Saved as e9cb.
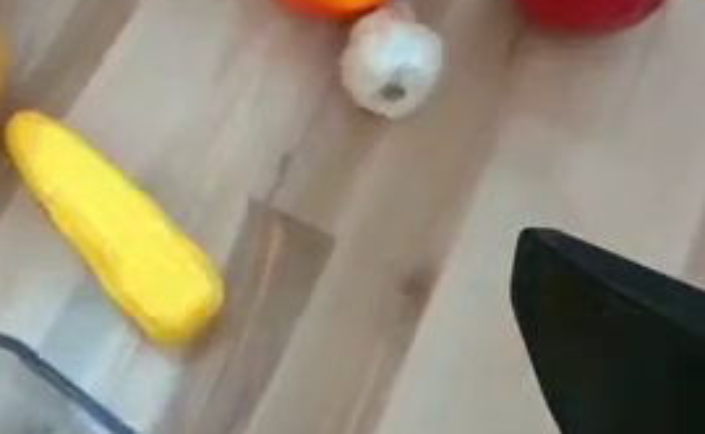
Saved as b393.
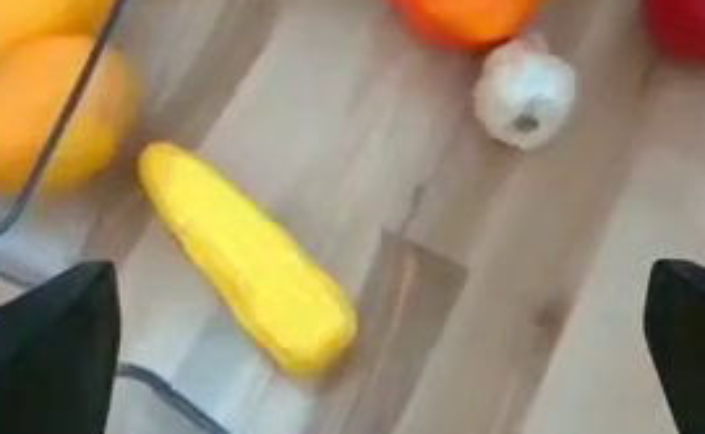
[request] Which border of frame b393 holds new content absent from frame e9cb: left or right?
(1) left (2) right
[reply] (1)
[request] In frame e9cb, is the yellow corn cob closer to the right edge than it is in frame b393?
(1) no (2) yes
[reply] (1)
